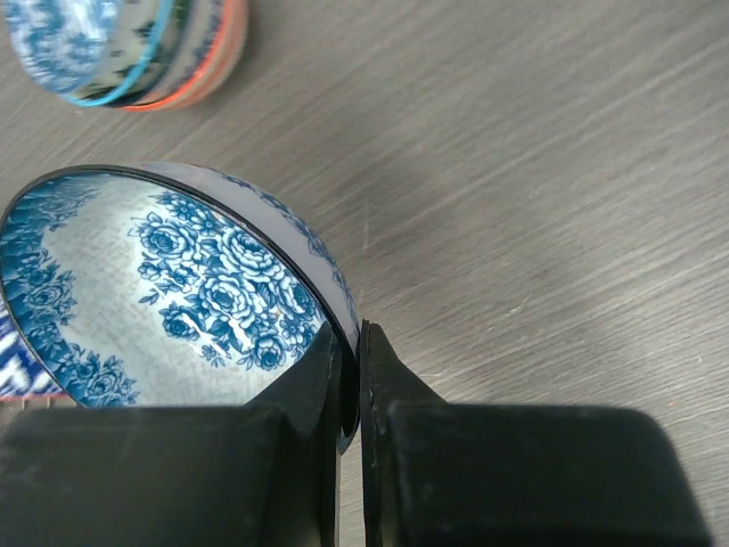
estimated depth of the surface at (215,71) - 240 mm
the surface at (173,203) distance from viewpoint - 145 mm
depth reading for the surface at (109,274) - 157 mm
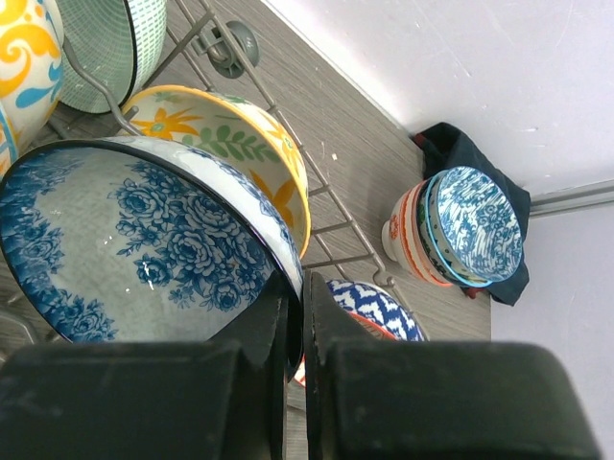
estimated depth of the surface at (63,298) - 158 mm
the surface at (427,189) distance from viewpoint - 364 mm
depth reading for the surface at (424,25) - 387 mm
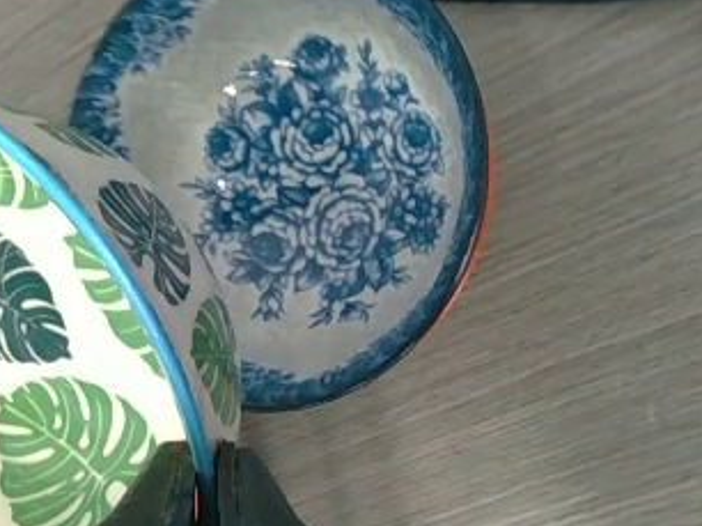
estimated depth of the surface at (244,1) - 243 mm
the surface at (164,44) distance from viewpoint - 248 mm
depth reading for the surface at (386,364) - 215 mm
